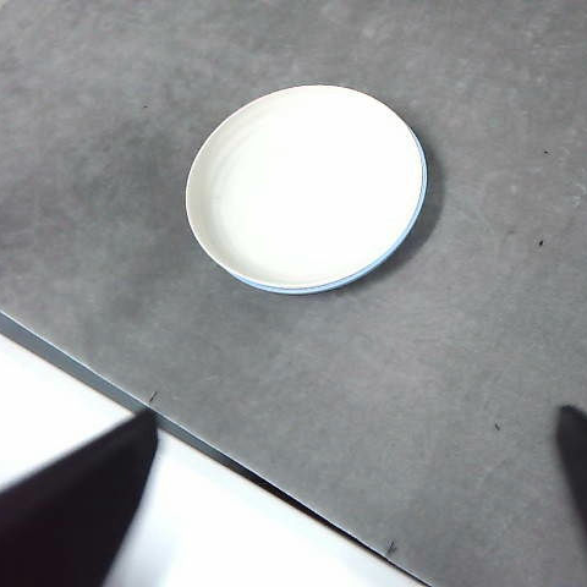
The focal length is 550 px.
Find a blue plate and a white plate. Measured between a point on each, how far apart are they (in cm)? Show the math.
Blue plate: pixel (404, 230), depth ≈ 44.1 cm
White plate: pixel (305, 185), depth ≈ 48.7 cm
Difference in the image plane ≈ 9.5 cm
Depth difference = 48.7 − 44.1 = 4.6 cm
Straight-line distance = √(difference in the image plane² + depth difference²) = √(9.5² + 4.6²) = 10.6 cm
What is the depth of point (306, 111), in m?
0.51
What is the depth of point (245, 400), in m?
0.43
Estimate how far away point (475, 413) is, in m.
0.39
